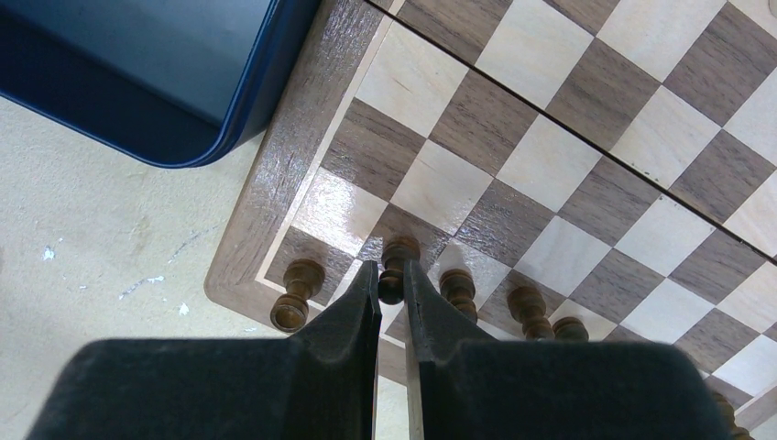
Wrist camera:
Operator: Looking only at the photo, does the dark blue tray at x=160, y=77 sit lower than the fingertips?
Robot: No
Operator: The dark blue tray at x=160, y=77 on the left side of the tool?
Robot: Yes
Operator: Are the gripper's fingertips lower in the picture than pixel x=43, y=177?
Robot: Yes
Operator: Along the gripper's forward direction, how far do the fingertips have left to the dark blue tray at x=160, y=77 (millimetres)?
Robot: Roughly 68 millimetres
